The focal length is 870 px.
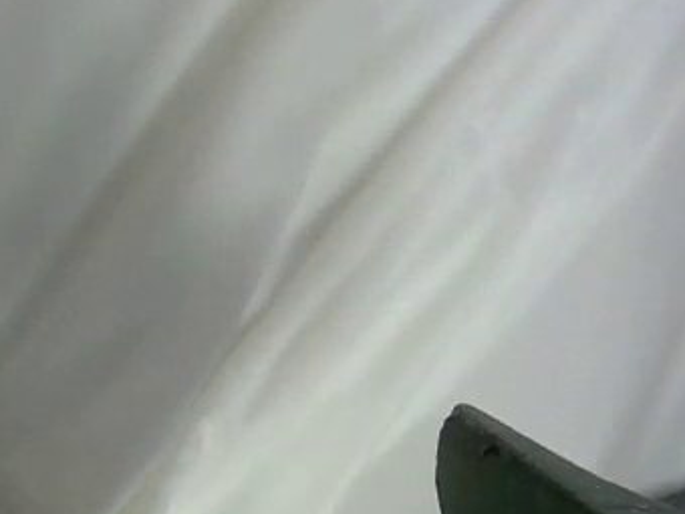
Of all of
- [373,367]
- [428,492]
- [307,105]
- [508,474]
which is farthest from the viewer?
[428,492]

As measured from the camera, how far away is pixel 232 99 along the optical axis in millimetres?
162

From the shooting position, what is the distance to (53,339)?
0.500ft

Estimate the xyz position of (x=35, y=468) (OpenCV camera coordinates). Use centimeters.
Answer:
(-6.0, 4.1, 16.0)

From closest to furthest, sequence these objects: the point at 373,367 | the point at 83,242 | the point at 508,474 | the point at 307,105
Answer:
the point at 508,474 < the point at 83,242 < the point at 307,105 < the point at 373,367

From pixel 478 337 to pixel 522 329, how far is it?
0.030m

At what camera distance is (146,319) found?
0.546 ft

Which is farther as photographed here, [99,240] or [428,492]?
[428,492]

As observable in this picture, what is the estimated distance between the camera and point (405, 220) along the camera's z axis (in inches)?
8.76

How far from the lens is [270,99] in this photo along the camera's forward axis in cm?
17.0

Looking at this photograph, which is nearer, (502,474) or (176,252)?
(502,474)

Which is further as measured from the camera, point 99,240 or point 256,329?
point 256,329

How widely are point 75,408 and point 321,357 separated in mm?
74

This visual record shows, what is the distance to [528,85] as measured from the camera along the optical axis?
0.240 meters

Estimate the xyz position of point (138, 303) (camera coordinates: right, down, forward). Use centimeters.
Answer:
(-3.9, 0.9, 16.3)

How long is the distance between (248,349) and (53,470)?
0.053m

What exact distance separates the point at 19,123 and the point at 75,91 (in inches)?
0.43

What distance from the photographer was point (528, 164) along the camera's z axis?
258 mm

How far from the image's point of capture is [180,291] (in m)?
0.170

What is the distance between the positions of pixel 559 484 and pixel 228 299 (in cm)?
8.8

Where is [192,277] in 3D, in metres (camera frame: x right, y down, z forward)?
(-0.030, 0.004, 0.172)

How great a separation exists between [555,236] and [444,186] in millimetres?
75

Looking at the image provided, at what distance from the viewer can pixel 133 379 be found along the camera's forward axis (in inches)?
6.67
